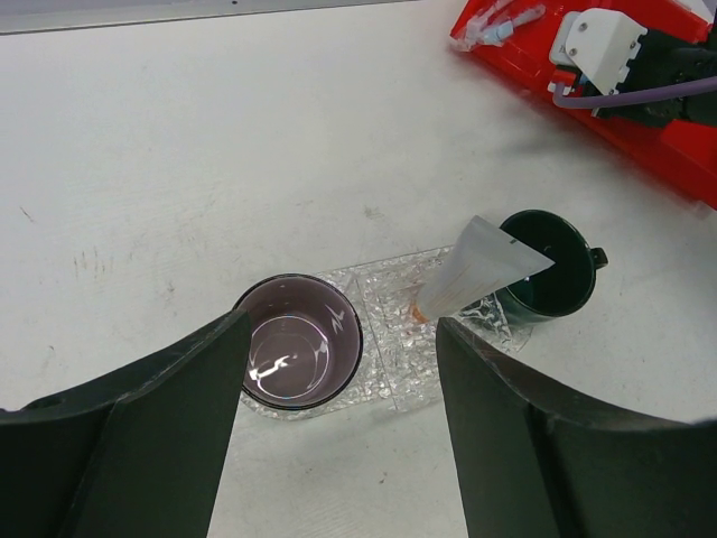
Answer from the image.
Operator: Does point <83, 356> or point <700, 189> sit farther from the camera?
Robot: Point <700, 189>.
Operator: Please tell me the depth of point <63, 147> as seen from the camera. Answer in cm.
Robot: ~38.5 centimeters.
Operator: what is distance of point <369, 142> to the camera
Answer in cm.
Robot: ~45.0 centimeters.
Operator: What's the range from the camera to point <207, 55>, in cm?
Robot: ~44.6 centimeters.
Operator: Is point <58, 121> nearer than 20 centimeters to the camera or not? Write 1 for yes and 0 for no.
Robot: 0
Operator: Find the depth of point <536, 458>. Answer in cm.
Robot: ~6.6 centimeters.
Operator: Estimate the true distance between point <83, 356> and point <207, 55>. Answer in cm.
Robot: ~31.2 centimeters.
